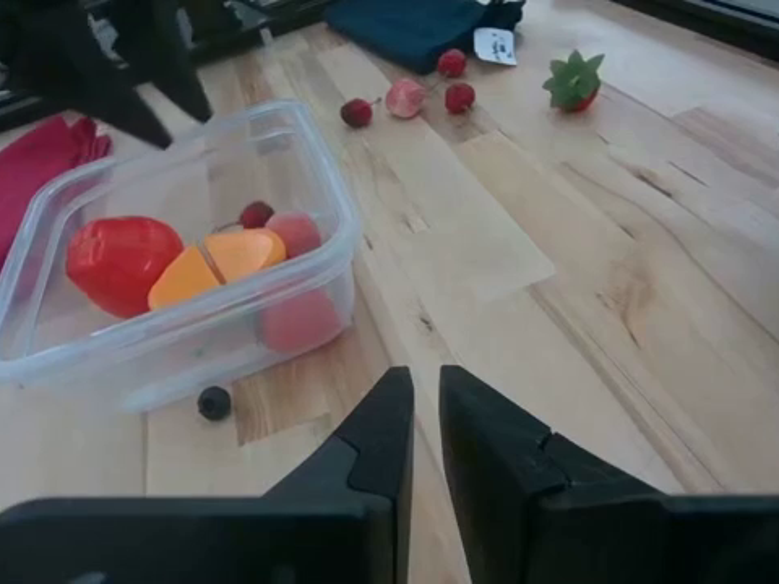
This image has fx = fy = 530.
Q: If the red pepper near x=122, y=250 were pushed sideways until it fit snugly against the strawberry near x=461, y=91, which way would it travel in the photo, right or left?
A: right
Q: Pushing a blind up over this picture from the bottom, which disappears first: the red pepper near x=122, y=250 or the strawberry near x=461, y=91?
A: the red pepper
